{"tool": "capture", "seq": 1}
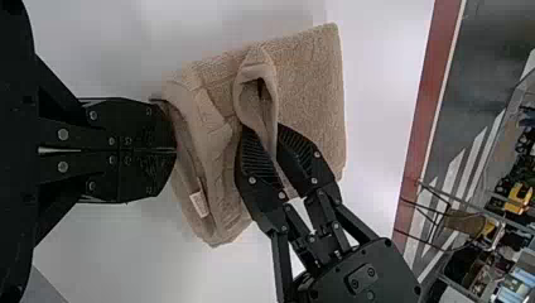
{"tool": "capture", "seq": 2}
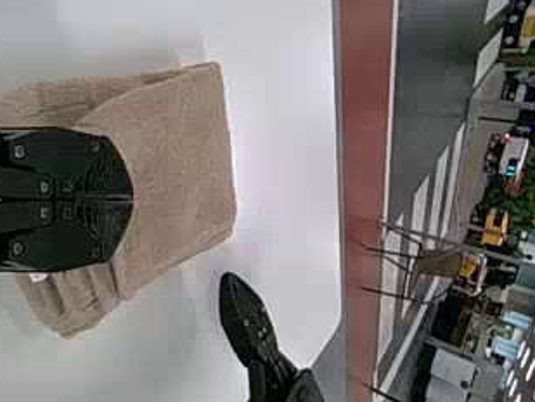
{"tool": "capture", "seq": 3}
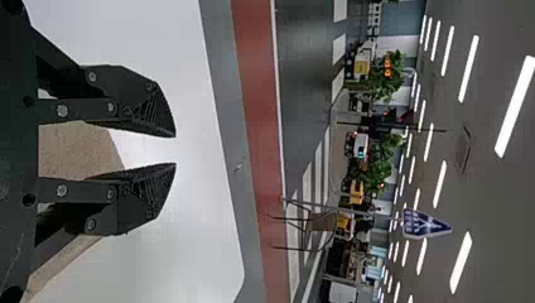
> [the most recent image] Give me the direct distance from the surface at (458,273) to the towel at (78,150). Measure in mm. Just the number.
5764
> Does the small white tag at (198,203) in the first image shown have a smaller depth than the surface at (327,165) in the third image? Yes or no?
Yes
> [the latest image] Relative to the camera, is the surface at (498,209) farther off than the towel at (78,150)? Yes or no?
Yes
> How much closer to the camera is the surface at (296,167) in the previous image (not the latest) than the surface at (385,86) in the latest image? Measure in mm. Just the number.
8327
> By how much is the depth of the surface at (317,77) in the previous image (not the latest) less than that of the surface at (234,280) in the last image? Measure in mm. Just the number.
266
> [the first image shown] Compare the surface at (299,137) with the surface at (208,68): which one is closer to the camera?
surface at (208,68)
